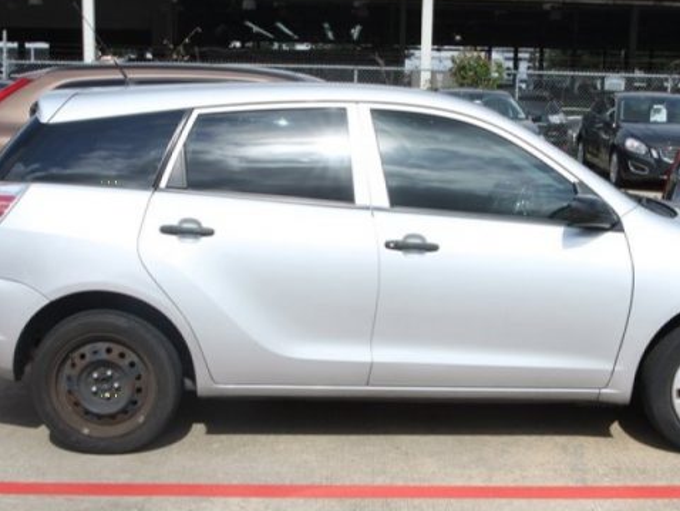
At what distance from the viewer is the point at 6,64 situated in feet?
69.9

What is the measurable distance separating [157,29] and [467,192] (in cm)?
3338

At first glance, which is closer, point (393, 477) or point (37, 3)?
point (393, 477)

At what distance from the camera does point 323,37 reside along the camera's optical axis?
50.9 m

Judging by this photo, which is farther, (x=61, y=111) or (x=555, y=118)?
(x=555, y=118)

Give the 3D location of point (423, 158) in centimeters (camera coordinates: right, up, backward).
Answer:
(40, 46, -521)

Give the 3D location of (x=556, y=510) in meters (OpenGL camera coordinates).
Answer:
(0.94, -1.10, -4.62)

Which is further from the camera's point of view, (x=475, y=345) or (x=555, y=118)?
(x=555, y=118)

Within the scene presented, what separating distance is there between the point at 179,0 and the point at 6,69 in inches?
585

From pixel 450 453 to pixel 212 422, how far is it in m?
1.31

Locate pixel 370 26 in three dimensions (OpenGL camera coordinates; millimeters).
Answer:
(1188, 8739, -42391)

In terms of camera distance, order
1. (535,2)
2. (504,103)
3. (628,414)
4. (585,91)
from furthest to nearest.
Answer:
(535,2)
(585,91)
(504,103)
(628,414)

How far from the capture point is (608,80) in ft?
73.8

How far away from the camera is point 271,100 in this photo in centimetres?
529

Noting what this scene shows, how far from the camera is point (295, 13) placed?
39232 mm

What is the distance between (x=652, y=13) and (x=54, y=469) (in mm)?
33447

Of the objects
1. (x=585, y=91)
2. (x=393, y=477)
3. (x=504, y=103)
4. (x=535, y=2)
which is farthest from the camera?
(x=535, y=2)

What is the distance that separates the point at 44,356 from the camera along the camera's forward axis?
5.17 meters

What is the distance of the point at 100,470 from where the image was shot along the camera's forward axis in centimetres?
510

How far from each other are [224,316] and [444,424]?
1.42 metres

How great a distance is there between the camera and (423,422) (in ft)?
19.1

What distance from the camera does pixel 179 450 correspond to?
5360mm

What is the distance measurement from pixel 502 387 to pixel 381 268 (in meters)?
0.83
